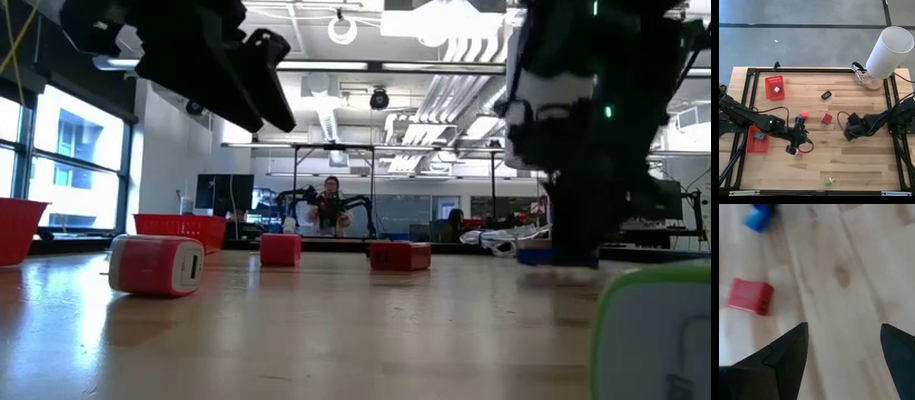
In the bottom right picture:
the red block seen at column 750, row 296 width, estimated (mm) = 42
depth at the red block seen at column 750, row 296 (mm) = 242
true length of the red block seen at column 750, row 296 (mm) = 59
